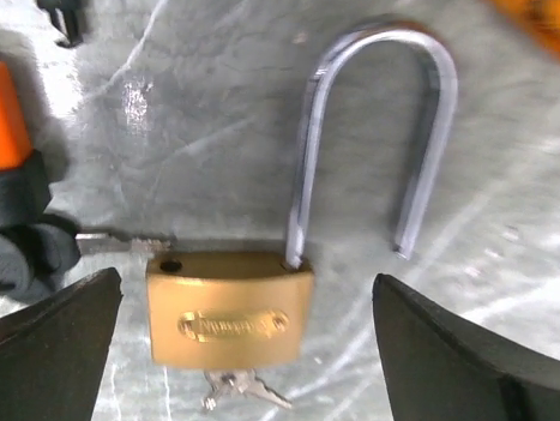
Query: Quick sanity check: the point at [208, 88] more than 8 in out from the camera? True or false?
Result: False
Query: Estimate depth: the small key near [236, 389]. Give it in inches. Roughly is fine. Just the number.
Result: 8
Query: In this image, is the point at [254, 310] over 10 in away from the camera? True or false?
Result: False
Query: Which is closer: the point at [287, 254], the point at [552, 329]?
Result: point at [287, 254]
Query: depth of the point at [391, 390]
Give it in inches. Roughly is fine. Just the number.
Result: 5
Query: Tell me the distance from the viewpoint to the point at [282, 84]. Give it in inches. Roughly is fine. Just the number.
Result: 5
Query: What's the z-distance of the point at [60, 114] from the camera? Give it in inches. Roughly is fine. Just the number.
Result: 5
